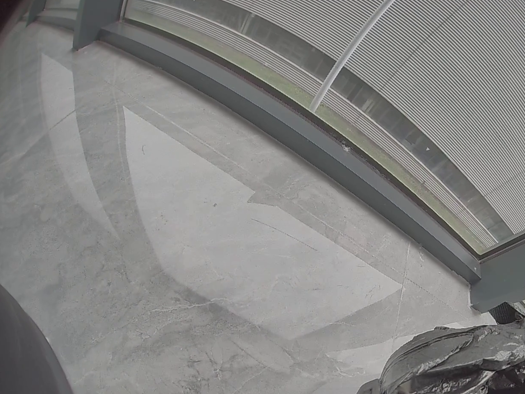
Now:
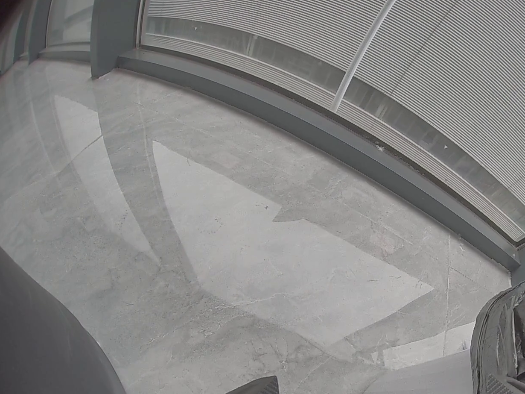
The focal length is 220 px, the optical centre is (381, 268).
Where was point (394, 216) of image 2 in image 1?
[352, 222]
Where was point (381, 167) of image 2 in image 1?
[344, 169]
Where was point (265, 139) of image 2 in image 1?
[226, 129]
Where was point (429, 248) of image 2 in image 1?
[386, 257]
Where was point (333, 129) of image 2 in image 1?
[298, 124]
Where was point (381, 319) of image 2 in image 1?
[324, 330]
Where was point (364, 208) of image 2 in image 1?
[320, 211]
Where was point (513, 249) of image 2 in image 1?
[475, 262]
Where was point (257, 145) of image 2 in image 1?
[216, 135]
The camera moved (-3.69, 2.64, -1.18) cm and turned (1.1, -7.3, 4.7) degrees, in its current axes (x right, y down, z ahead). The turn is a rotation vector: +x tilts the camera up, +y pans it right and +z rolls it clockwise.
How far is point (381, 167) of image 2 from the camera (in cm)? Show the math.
Match in image 1: (344, 169)
Lens distortion: too large to triangulate
Estimated depth ≈ 44.2 cm
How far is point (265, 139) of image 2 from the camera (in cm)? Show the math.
Match in image 1: (226, 129)
Lens distortion: too large to triangulate
Estimated depth ≈ 36.2 cm
